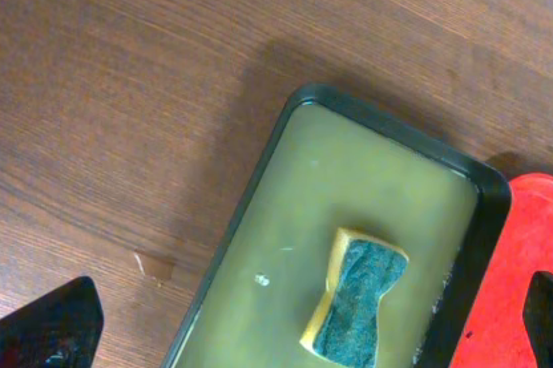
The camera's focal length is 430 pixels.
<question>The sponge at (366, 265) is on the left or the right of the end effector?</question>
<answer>Right.</answer>
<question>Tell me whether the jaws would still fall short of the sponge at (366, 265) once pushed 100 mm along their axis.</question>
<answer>Yes.</answer>
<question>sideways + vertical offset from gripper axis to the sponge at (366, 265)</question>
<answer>Right: 37 mm; down: 147 mm.</answer>
